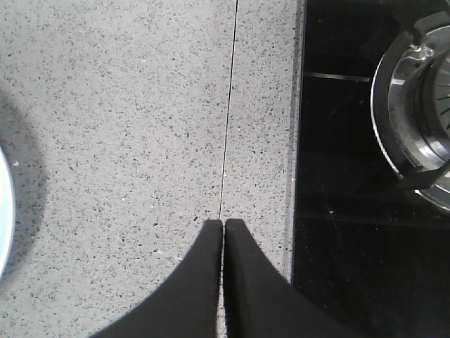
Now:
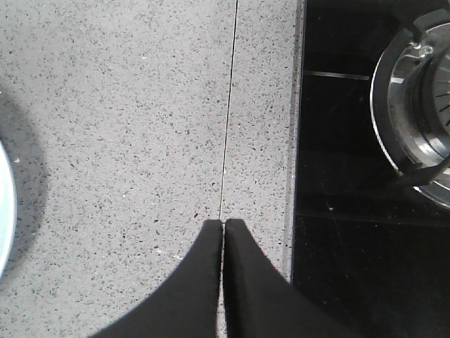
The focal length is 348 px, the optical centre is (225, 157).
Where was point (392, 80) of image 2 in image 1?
[393, 82]
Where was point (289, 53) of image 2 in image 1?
[289, 56]
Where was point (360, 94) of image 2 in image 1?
[360, 97]
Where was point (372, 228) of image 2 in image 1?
[372, 231]
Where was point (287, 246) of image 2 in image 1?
[288, 249]
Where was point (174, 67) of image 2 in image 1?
[174, 70]
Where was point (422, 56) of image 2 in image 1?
[423, 59]
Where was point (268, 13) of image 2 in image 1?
[268, 15]
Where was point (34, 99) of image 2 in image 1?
[33, 102]
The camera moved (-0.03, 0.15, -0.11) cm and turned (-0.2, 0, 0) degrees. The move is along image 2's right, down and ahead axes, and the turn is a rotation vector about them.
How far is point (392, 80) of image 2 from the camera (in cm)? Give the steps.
In image 1: (393, 82)
Lens distortion: small
Without the rotation = (393, 82) rotated by (0.2, 0, 0) degrees = (393, 81)
Parallax in x = 393 - 392 = 1 px, too small to triangulate
Estimated depth ~ 29.4 cm
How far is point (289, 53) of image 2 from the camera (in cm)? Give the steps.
In image 1: (289, 56)
Lens distortion: small
Without the rotation = (289, 56) rotated by (0.2, 0, 0) degrees = (289, 55)
Parallax in y = 55 - 53 = 2 px, too small to triangulate
Estimated depth ~ 30.3 cm
